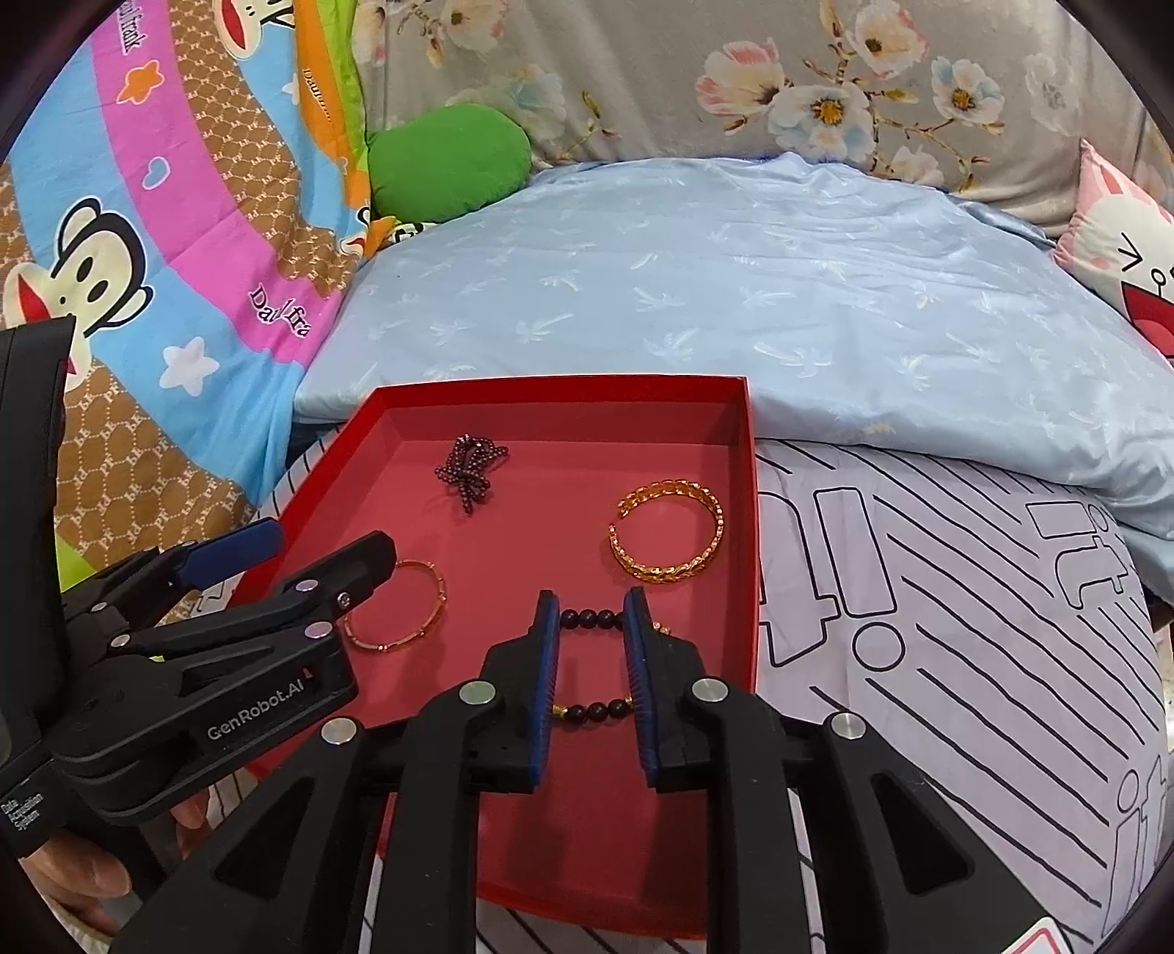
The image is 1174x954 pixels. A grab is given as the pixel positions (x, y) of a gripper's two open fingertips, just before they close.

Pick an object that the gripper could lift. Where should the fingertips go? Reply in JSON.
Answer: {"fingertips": [[583, 414], [603, 369]]}

